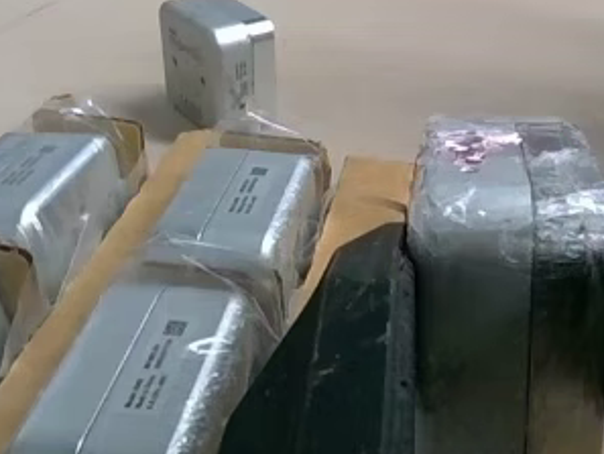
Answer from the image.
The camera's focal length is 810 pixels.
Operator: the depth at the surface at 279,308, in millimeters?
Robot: 144 millimeters or so.
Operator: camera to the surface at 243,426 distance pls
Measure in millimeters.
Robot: Close to 67 millimeters.
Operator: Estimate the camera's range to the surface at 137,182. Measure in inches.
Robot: About 7.6 inches from the camera.
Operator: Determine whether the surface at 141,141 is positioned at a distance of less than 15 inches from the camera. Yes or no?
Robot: Yes
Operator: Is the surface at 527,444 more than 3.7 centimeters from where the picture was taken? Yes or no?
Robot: Yes
